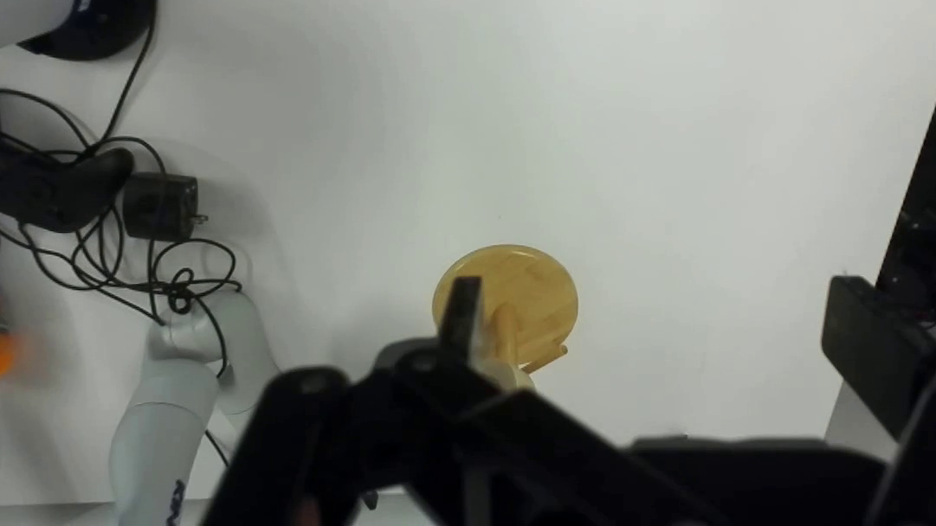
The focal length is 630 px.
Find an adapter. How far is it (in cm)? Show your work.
Position in the image: (160, 207)
Endpoints: (160, 241), (167, 174)
Size in pixels = √((167 − 160)² + (241 − 174)²) = 67 px
True size ≈ 6.9 cm
Depth = focal length × true size / size in pixels = 630 × 6.9 / 67 = 64.9 cm
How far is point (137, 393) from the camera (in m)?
0.612
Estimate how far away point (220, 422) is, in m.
0.820
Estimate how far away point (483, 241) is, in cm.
69.4
